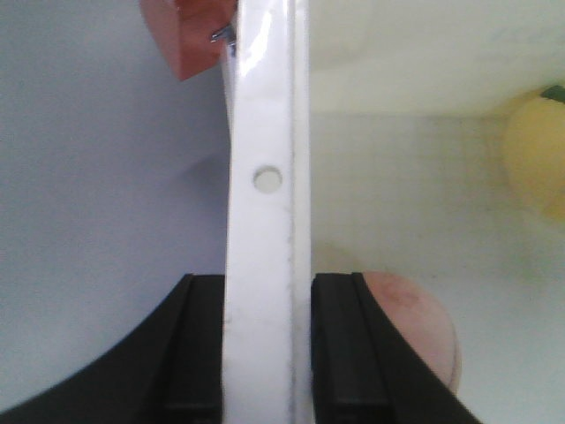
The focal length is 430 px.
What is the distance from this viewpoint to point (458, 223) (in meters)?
0.321

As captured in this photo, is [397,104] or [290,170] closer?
[290,170]

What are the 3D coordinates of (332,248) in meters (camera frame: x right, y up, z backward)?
(0.044, -0.041, -0.323)

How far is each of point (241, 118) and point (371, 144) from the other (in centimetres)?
24.4

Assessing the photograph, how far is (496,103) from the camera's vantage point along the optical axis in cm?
32.7

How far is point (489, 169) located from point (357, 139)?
0.101 metres

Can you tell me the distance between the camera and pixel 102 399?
66 mm

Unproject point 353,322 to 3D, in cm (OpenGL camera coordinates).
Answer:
(1.7, -2.7, -9.1)

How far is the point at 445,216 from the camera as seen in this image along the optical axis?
1.056ft

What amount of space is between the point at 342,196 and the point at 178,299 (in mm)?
247

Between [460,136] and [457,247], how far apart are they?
0.087 m

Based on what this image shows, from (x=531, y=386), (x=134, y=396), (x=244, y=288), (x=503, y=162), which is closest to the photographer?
(x=134, y=396)

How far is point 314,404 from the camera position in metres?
0.089

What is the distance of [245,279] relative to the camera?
0.096m

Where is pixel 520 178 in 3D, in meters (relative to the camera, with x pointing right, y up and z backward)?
(0.178, 0.010, -0.318)

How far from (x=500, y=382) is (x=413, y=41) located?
0.237 meters

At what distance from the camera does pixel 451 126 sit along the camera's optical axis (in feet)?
1.113

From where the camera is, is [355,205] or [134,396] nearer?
[134,396]

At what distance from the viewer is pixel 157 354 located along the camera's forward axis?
77 millimetres

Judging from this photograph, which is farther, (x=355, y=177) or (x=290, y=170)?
(x=355, y=177)

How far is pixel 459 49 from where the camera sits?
0.280 m

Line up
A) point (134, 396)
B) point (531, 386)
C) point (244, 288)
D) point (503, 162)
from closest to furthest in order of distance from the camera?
point (134, 396), point (244, 288), point (531, 386), point (503, 162)
